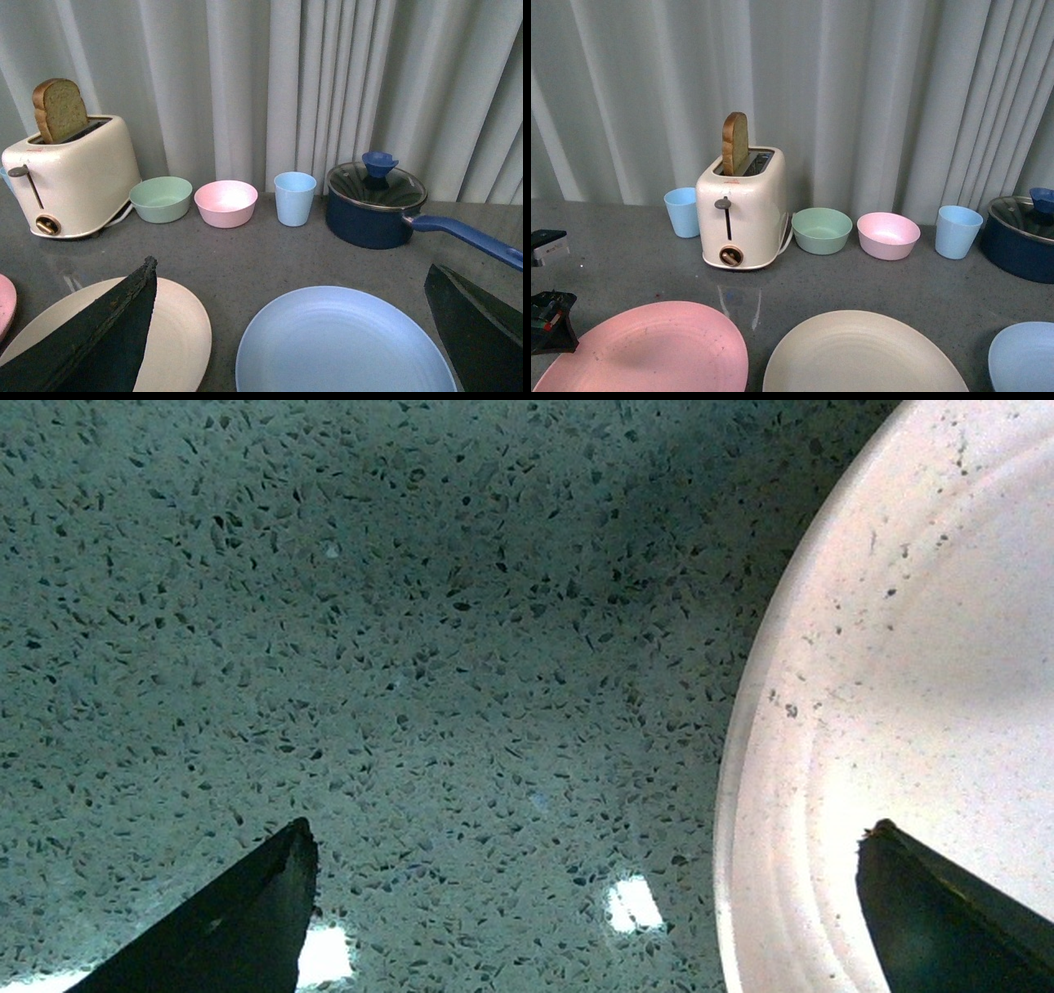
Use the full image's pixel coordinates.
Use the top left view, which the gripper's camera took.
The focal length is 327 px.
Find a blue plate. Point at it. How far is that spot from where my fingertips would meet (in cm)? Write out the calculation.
Where the fingertips would meet: at (287, 272), depth ~ 10.0 cm
Blue plate: at (343, 343), depth ~ 38.4 cm
Ahead = object depth - fingertip depth = 38.4 - 10.0 = 28.4 cm
Right of the fingertips ~ 8.9 cm
Down from the fingertips ~ 14.8 cm
Total distance = sqrt(ahead**2 + right**2 + down**2) = sqrt(28.4**2 + 8.9**2 + 14.8**2) = 33.2 cm
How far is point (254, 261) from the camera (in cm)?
51.5
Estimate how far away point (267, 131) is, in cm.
65.4
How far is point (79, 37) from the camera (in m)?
0.56
